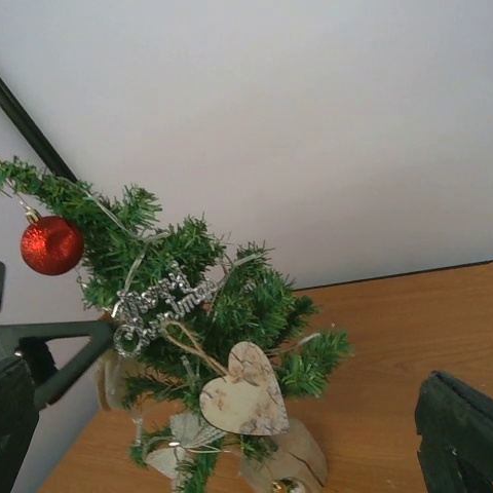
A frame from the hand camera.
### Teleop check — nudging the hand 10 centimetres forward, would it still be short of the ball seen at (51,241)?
Yes.

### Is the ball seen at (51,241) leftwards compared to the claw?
Yes.

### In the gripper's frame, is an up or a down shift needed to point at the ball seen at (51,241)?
Down.

